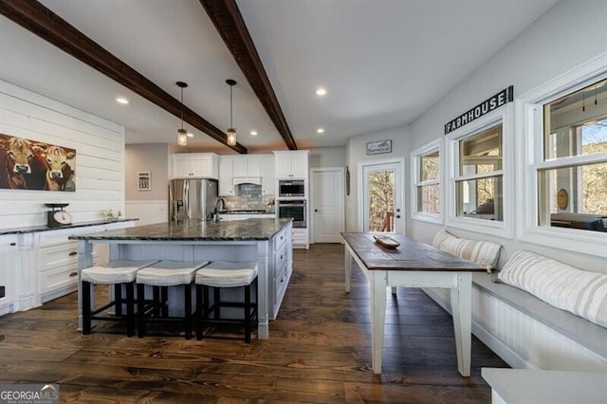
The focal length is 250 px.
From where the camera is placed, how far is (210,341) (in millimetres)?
2082

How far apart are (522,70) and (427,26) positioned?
0.92 m

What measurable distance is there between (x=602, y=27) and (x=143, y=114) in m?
4.97

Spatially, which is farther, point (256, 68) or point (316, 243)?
point (316, 243)

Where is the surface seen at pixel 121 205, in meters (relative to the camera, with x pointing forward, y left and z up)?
(4.49, 3.27, -0.06)

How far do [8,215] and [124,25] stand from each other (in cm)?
265

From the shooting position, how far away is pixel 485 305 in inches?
80.1

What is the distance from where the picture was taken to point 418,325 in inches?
91.0

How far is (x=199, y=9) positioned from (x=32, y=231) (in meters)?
2.98

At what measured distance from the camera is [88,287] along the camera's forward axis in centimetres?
218

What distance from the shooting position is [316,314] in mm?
2562

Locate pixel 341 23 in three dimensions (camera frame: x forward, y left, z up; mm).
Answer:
(1981, -305, 1420)

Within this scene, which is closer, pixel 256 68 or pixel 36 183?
pixel 256 68

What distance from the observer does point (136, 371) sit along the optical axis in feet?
5.67

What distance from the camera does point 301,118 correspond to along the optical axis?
14.0 ft

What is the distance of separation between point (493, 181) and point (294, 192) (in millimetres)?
3962

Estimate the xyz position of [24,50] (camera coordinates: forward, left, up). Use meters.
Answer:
(2.27, 2.54, 1.38)

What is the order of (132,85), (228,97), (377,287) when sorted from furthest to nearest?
(228,97) → (132,85) → (377,287)

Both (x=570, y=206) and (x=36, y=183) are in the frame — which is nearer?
(x=570, y=206)

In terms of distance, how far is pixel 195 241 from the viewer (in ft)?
7.06

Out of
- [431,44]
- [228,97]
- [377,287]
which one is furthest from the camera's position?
[228,97]

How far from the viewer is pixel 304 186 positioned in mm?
5848

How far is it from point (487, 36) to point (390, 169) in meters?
3.05
